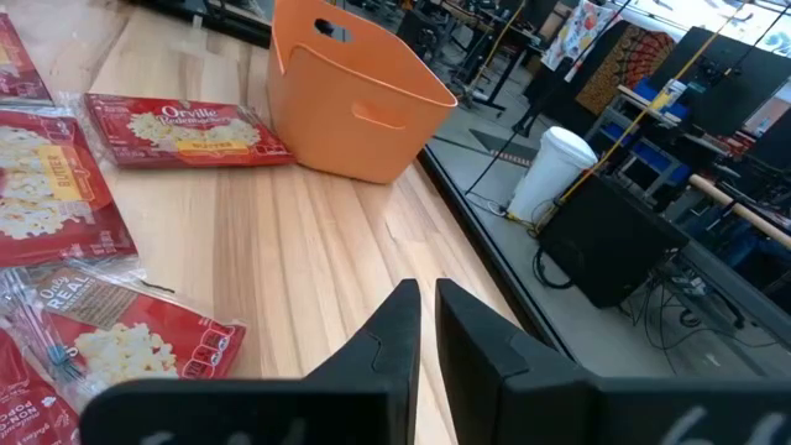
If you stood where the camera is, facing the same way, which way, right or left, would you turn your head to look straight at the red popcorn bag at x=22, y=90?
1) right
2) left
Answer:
2
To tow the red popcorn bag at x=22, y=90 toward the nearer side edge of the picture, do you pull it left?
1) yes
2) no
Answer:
1
